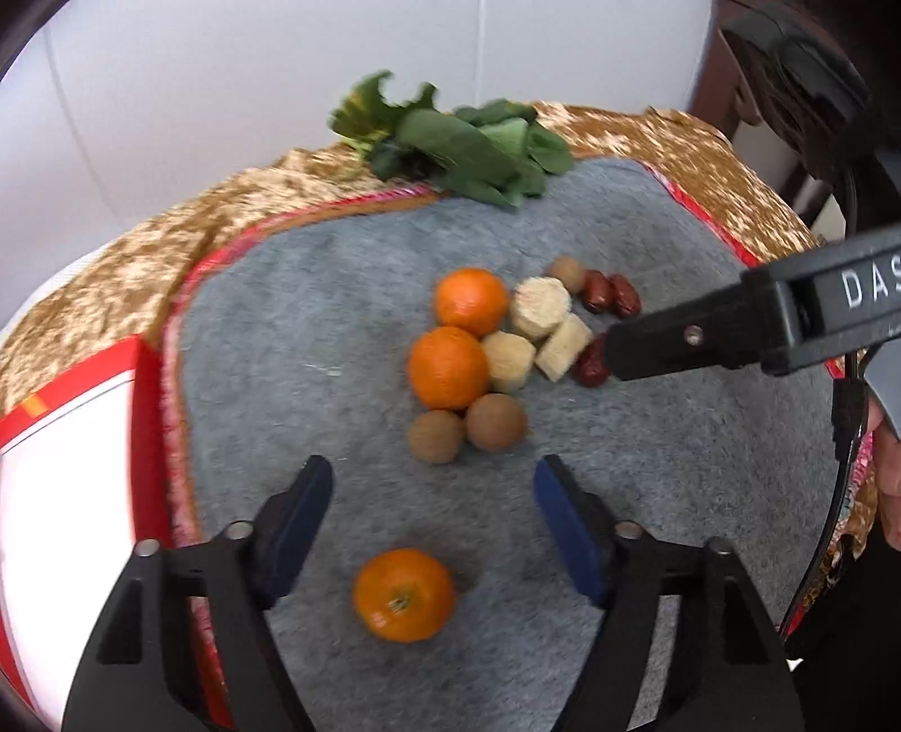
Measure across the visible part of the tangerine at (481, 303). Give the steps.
Physical span ~ 3.5 cm
Endpoints: (436, 287), (506, 313)
Span in the image = sqrt((506 - 436)**2 + (313 - 287)**2) = 75 px
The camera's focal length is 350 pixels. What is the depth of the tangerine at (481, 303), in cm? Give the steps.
Depth = focal length * physical span / span in the image = 350 * 3.5 / 75 = 16.3 cm
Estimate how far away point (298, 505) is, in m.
0.081
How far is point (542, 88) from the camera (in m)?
0.286
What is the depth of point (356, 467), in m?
0.141
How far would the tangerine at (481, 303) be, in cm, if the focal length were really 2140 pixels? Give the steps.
Depth = focal length * physical span / span in the image = 2140 * 3.5 / 75 = 99.9 cm
